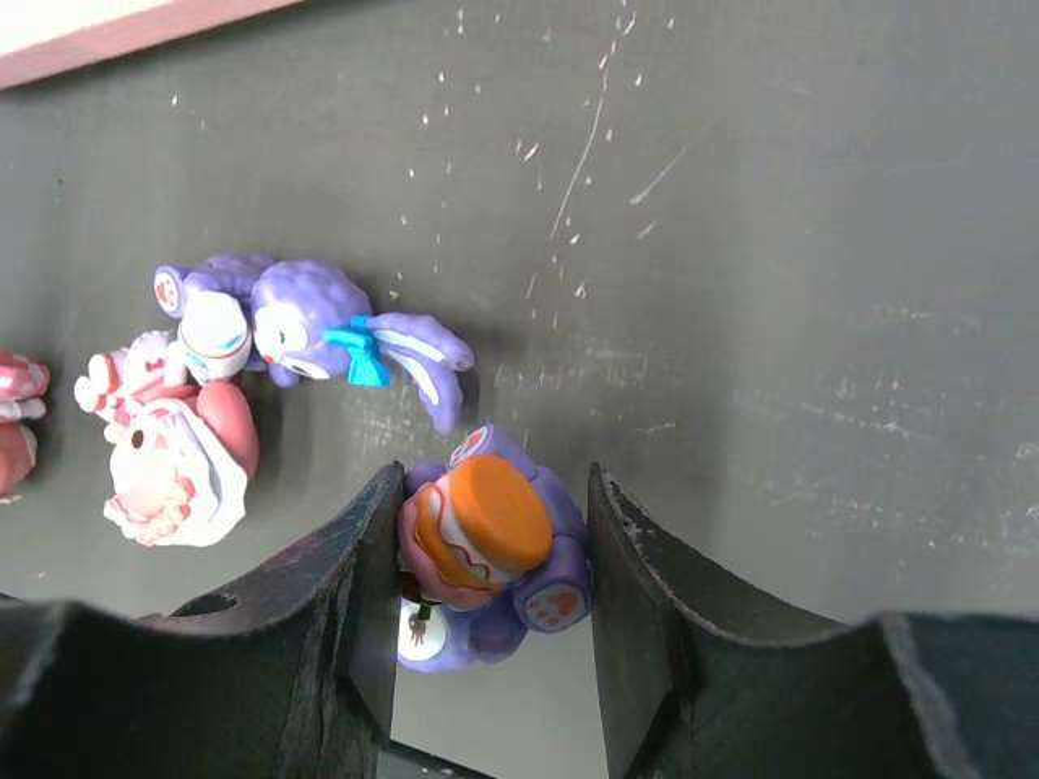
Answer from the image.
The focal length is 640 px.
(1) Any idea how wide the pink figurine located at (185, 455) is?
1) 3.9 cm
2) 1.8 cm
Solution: 1
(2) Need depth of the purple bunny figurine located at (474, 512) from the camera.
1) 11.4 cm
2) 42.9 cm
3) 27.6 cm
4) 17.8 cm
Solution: 1
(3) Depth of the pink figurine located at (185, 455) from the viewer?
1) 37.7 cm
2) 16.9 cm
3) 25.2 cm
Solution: 2
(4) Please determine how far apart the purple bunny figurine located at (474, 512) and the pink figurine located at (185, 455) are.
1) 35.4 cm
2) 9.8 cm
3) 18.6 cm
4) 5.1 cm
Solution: 2
